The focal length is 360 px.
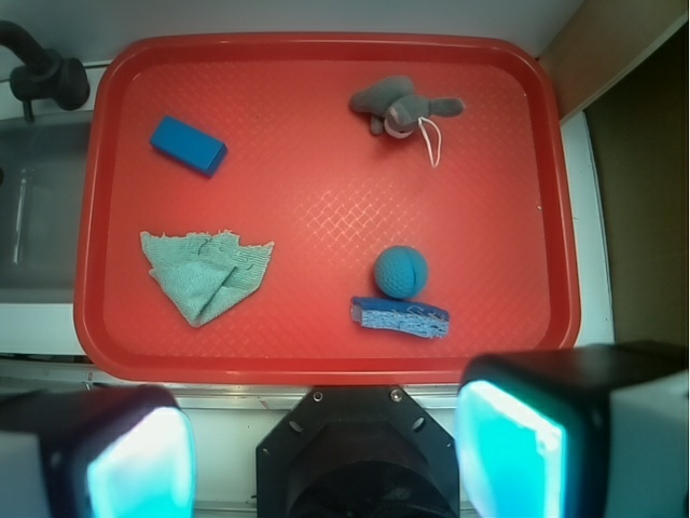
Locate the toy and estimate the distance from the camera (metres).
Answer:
(402,107), 0.264 metres

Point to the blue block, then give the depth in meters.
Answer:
(189, 145), 0.290 meters

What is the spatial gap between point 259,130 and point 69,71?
178 millimetres

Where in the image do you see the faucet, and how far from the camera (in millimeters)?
(43,77), 276 millimeters

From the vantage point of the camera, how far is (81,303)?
274 mm

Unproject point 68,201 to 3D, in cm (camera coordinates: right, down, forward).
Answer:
(-23.3, -5.7, 30.6)

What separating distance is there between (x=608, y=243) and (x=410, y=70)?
0.234 m

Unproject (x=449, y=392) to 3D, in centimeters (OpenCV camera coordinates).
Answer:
(9.7, 10.2, 28.1)

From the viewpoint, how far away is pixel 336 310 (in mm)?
287

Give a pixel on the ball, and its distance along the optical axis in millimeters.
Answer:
(402,272), 259 millimeters

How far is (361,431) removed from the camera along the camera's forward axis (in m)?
0.233

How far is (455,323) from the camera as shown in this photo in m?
0.288

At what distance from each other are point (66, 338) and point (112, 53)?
0.265 metres

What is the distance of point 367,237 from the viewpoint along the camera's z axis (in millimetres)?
295

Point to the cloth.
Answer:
(205, 274)

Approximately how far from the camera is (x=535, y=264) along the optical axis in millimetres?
295

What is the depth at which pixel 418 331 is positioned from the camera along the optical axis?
26.4 centimetres

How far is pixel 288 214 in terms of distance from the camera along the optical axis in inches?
11.67

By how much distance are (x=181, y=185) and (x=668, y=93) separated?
38.6 centimetres

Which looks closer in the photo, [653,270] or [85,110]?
[653,270]

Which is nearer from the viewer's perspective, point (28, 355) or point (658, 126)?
point (658, 126)

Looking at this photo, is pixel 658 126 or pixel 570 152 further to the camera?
pixel 570 152
